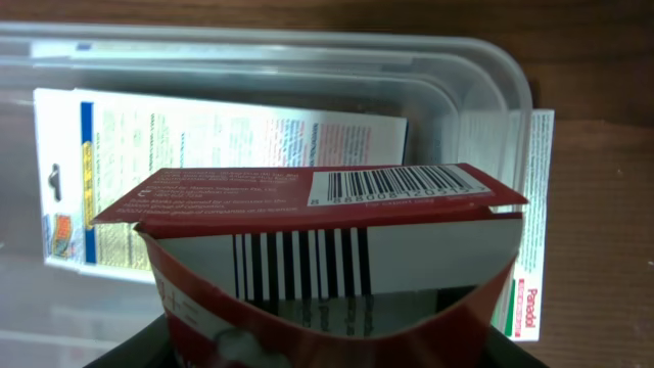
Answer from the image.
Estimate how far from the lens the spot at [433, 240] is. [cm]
6.0 cm
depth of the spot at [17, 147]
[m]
0.209 m
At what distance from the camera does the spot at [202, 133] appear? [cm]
16.2 cm
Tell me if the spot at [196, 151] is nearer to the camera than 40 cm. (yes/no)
yes
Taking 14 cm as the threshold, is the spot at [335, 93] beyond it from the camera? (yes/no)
yes
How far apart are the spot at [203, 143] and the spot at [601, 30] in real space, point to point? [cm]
21.1 cm
